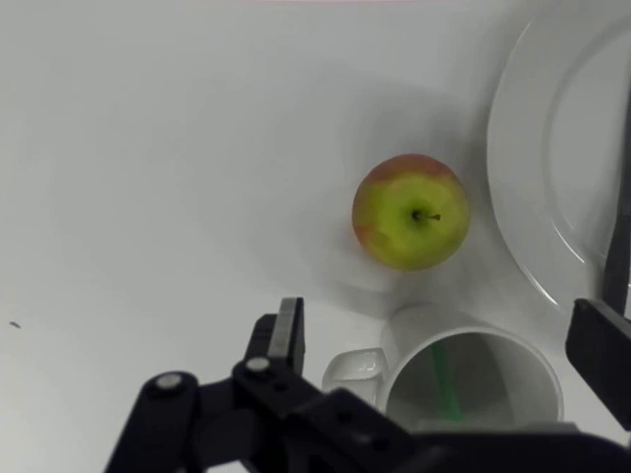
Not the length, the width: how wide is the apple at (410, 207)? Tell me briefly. Approximately 6.3 centimetres.
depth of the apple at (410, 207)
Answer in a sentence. The apple at (410, 207) sits about 27.6 centimetres away.
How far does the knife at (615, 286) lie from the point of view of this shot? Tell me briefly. Somewhere near 33.7 centimetres.
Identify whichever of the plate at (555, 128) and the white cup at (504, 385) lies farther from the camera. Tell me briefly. Farther: the plate
